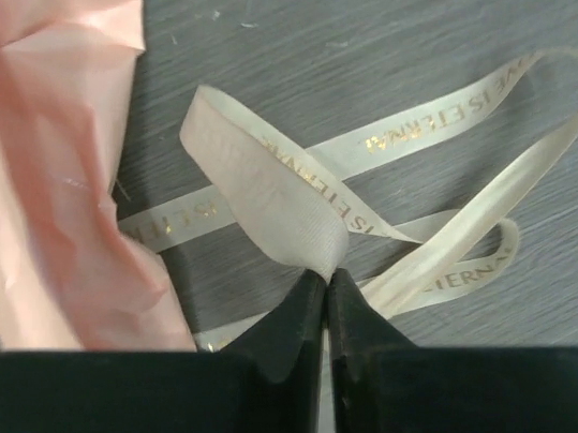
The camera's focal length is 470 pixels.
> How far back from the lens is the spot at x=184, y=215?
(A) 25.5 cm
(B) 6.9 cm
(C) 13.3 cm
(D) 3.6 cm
A
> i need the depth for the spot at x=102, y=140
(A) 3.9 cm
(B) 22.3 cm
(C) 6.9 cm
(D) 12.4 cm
B
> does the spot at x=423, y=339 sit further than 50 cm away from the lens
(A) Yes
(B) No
B
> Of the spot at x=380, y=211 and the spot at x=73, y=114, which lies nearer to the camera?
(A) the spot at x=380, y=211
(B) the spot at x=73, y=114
B
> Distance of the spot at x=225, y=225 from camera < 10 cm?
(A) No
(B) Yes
A
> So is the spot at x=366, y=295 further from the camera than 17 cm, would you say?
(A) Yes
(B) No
A
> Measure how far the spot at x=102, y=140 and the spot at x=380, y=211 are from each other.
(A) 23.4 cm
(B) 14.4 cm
B
